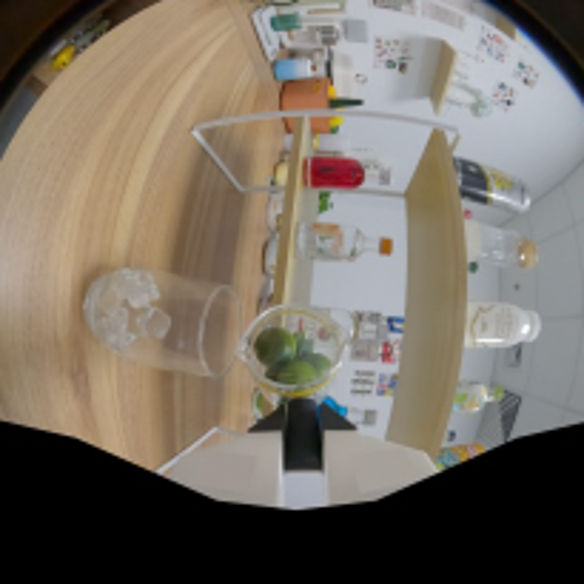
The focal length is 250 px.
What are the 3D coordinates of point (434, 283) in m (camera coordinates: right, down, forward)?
(0.164, -0.009, 0.254)

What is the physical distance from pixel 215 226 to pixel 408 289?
0.328 meters

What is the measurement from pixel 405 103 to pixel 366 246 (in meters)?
1.114

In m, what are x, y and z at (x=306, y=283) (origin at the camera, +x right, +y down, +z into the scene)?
(0.020, -0.012, 0.350)

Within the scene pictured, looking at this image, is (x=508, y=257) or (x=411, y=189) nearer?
(x=508, y=257)

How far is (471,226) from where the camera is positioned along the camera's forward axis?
8.13 inches

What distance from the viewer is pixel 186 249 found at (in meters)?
0.318

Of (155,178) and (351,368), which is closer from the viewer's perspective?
(155,178)

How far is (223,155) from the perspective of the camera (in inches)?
14.65

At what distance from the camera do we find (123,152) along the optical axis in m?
0.171

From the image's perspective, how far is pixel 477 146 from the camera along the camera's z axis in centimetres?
90.5

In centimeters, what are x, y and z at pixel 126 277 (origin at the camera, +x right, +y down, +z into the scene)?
(-12.1, -1.0, 15.3)

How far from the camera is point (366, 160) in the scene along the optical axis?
4.467 ft

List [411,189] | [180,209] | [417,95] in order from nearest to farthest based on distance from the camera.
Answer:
[180,209]
[411,189]
[417,95]

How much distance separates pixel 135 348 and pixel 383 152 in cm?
157.4

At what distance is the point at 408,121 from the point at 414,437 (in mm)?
369

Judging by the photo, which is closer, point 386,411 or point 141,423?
point 141,423

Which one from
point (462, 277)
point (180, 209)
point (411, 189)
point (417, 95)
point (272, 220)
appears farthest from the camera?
point (417, 95)

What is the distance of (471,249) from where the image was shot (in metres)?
0.211

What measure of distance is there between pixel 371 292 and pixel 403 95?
152.6cm

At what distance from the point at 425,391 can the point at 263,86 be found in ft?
2.322

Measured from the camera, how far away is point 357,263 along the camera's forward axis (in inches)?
80.23

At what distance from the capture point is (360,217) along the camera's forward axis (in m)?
2.070
